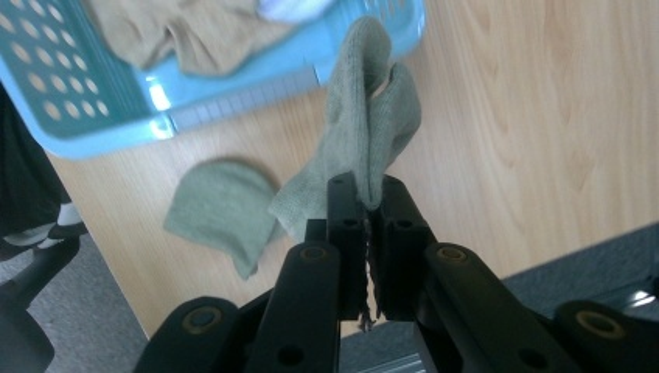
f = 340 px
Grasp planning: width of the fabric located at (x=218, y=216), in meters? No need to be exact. 0.08 m.
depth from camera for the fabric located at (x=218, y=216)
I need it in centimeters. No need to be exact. 26 cm.
